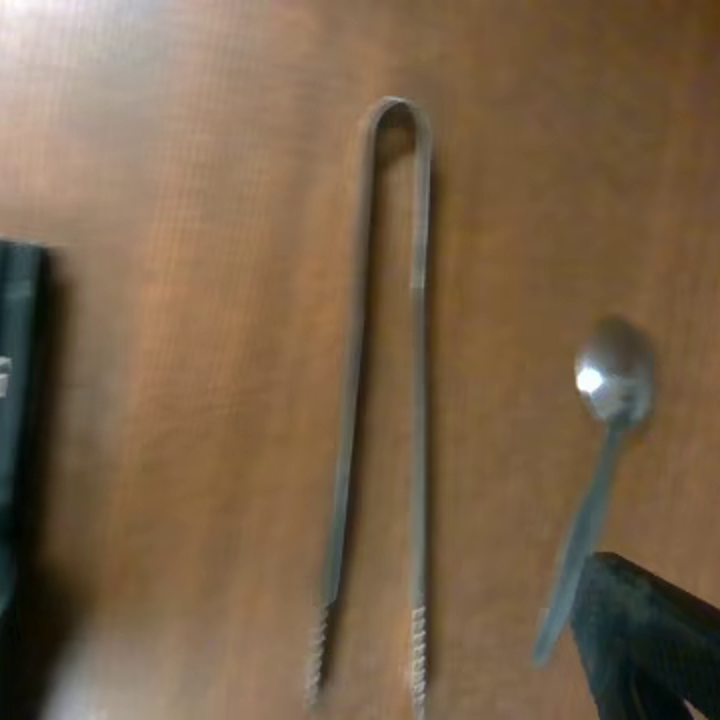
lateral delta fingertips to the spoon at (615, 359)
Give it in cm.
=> Right 12.9 cm
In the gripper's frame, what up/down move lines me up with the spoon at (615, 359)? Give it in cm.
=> Down 3.4 cm
